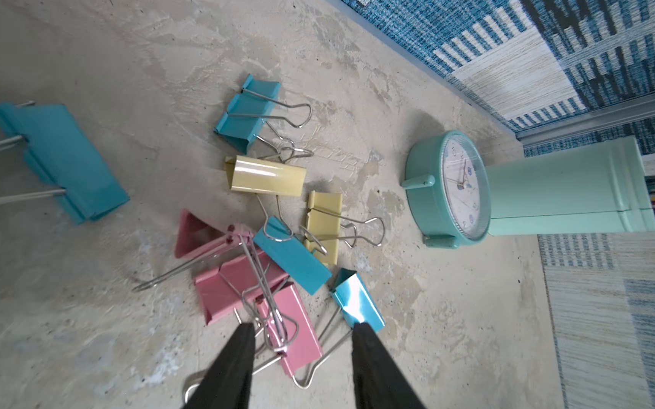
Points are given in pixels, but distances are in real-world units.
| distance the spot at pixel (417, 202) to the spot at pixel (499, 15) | 25.7 centimeters |
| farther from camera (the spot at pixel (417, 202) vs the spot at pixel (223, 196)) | the spot at pixel (417, 202) |
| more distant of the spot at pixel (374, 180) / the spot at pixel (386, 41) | the spot at pixel (386, 41) |
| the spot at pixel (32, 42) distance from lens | 10.7 centimeters |
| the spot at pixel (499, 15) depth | 33.1 centimeters |
